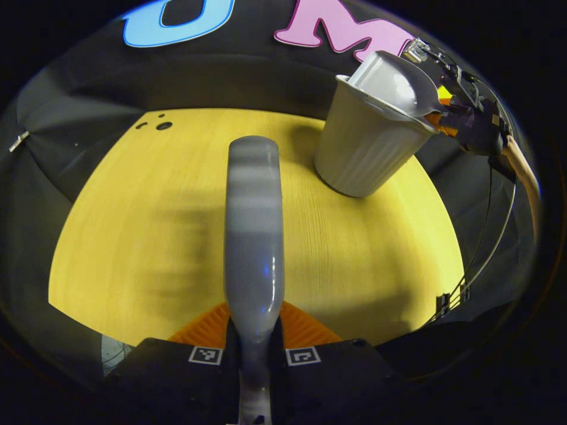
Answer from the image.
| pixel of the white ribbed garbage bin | (x=363, y=154) |
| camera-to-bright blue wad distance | no bright blue wad in view |
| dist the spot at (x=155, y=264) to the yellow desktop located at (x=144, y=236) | 6 cm |
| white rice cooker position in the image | white rice cooker not found |
